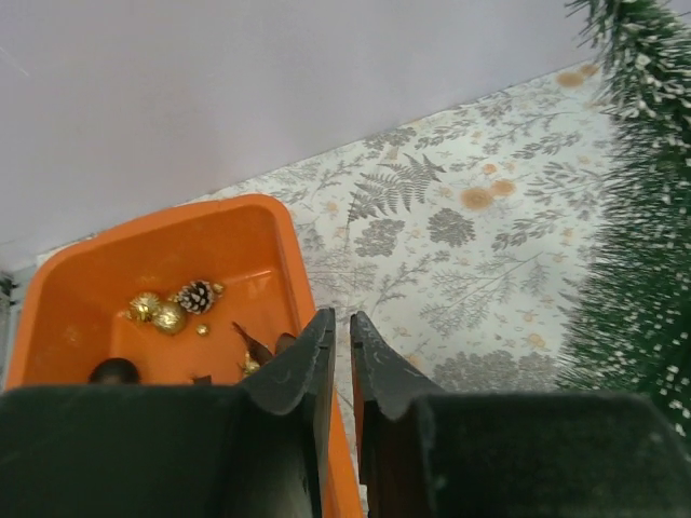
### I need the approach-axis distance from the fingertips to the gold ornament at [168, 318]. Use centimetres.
17.9 cm or so.

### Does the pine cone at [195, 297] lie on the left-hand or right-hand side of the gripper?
That's left.

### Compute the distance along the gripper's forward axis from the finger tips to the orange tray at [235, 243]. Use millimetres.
Estimated 252 mm.

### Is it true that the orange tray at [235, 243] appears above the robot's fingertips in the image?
Yes.

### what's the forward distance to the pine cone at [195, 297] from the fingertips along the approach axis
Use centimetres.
20.0 cm in the pointing direction.

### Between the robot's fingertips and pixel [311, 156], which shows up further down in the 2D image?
The robot's fingertips are further down in the 2D image.

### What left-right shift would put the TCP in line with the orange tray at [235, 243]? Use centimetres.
It comes to 12.9 cm left.

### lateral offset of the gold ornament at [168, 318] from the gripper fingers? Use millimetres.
Just about 203 mm left.

